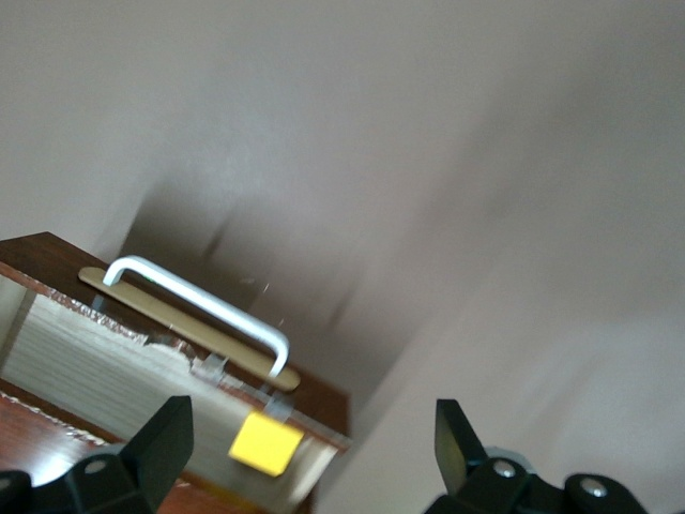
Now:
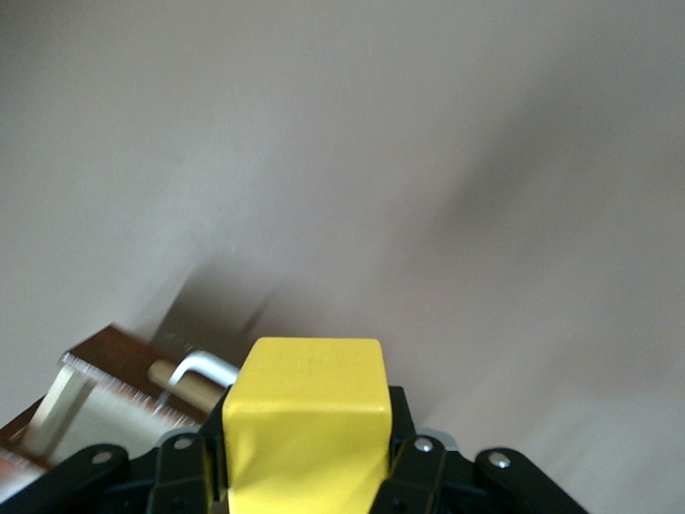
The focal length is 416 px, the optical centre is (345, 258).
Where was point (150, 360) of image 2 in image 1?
[84, 266]
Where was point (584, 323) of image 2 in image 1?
[579, 237]
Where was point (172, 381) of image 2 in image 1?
[107, 283]
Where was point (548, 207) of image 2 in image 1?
[533, 102]
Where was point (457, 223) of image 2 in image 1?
[430, 124]
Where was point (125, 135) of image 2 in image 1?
[65, 39]
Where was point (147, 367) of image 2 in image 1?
[78, 270]
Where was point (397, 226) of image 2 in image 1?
[363, 131]
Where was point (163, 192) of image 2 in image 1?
[110, 102]
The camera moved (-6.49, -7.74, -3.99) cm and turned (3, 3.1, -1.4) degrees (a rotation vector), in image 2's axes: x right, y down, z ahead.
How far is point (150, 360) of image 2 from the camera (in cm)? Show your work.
In image 1: (84, 266)
Lens distortion: small
Corrected for the turn = (84, 266) rotated by (-3, -3.1, 1.4) degrees = (51, 282)
Shift in x = 51 - 150 = -99 px
Pixels from centre = 51 - 345 = -294 px
Depth = (focal length * move right - pixels from centre * move ahead) / shift = (416 * (-6.49) - (-294) * (-3.99)) / (-99) = (-2699.84 - 1173.06) / (-99) = -3872.9 / (-99) = 39.1 cm
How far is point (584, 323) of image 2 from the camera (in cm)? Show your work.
In image 1: (579, 237)
Lens distortion: small
Corrected for the turn = (579, 237) rotated by (-3, -3.1, 1.4) degrees = (550, 264)
Shift in y = 264 - 323 = -59 px
Pixels from centre = 264 - 258 = 6 px
Depth = (focal length * move down - pixels from centre * move ahead) / shift = (416 * (-7.74) - 6 * (-3.99)) / (-59) = (-3219.84 - (-23.94)) / (-59) = -3195.9 / (-59) = 54.2 cm
